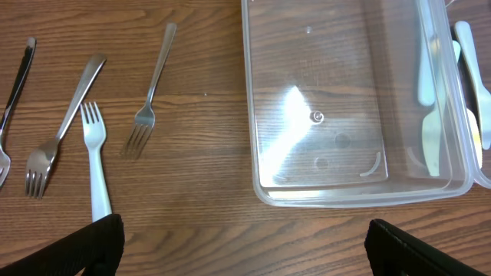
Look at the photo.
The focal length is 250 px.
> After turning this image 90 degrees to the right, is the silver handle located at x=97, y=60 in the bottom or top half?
Top.
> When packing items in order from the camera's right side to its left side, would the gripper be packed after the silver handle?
No.
